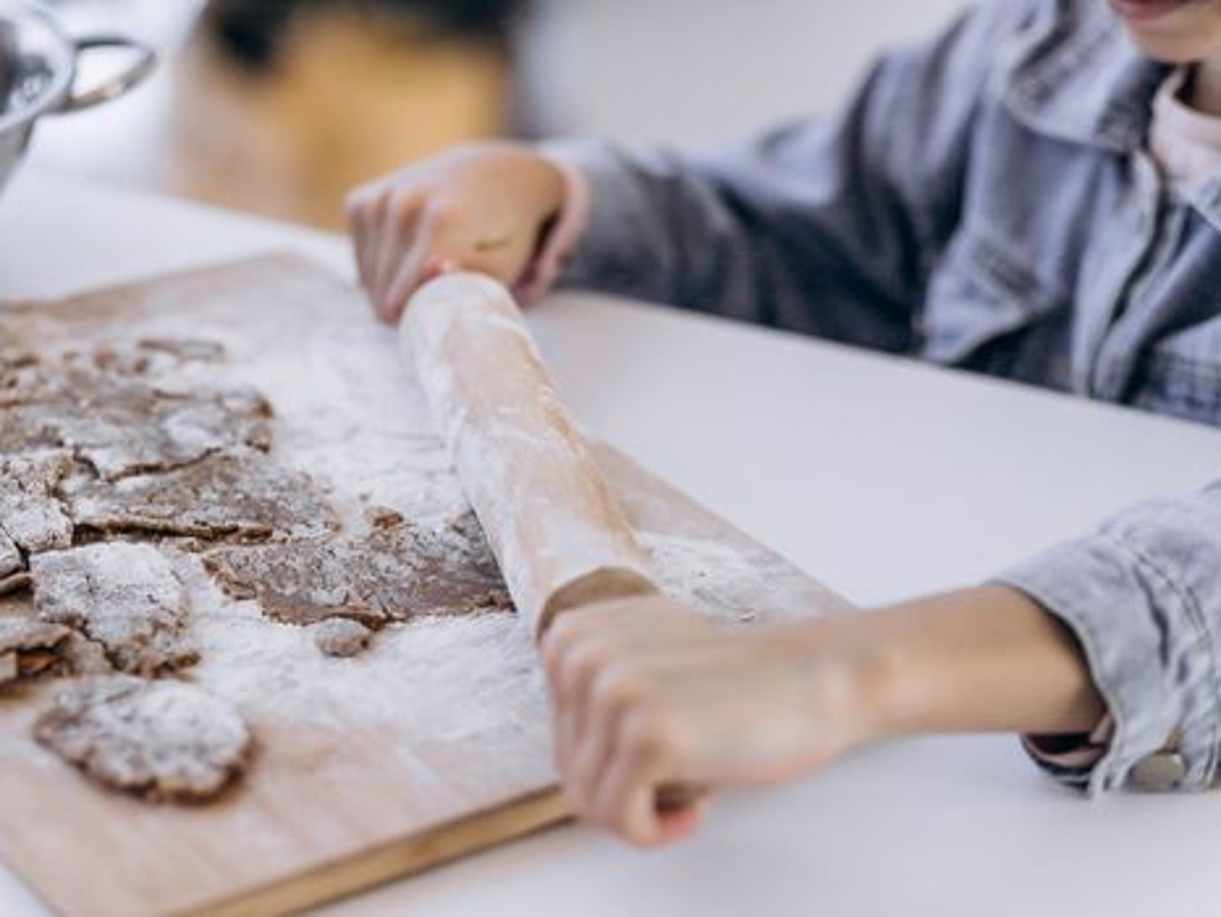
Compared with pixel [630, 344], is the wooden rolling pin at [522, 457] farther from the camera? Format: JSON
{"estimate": false}
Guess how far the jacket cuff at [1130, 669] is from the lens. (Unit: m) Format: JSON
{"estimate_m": 1.223}
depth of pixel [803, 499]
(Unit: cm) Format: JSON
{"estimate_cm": 148.8}
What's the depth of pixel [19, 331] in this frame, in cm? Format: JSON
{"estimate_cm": 165.0}
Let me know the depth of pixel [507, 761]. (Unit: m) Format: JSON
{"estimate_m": 1.222}
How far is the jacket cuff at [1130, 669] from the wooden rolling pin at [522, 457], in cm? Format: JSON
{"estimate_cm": 29.5}
